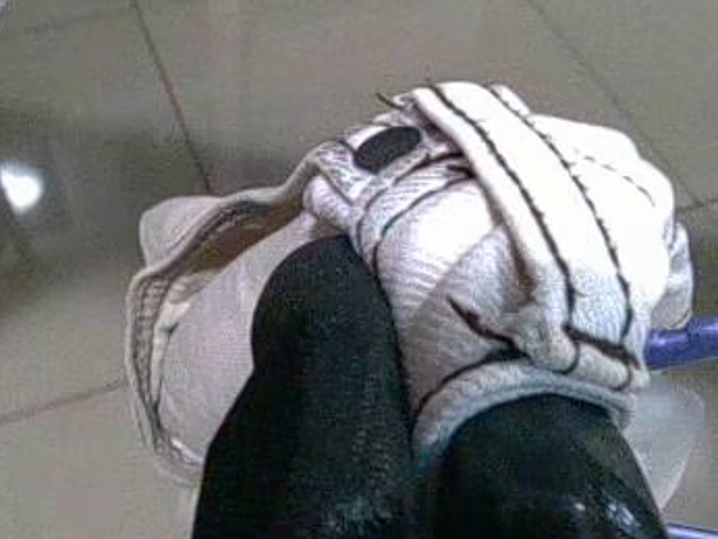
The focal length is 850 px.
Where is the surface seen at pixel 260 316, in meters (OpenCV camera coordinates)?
(-0.009, 0.004, 0.077)

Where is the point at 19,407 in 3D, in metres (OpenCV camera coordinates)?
(-0.344, 0.140, 0.850)

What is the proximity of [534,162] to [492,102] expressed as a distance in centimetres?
1.2

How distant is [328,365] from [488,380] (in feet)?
0.041

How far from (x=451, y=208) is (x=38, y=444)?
843 mm

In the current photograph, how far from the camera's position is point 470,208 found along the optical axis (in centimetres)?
7.5

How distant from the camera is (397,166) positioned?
8.3 centimetres

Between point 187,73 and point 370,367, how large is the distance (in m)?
1.131

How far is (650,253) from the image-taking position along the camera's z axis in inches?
2.93

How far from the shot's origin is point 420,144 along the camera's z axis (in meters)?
0.085

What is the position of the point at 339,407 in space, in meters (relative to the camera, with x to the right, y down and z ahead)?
(-0.002, 0.010, 0.063)

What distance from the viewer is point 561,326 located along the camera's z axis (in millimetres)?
66

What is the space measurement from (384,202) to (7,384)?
0.874 m

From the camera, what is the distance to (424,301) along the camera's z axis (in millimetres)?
71

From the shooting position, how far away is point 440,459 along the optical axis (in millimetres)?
67

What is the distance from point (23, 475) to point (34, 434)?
1.65 inches

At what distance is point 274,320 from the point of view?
7.3 centimetres

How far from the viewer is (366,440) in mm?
61
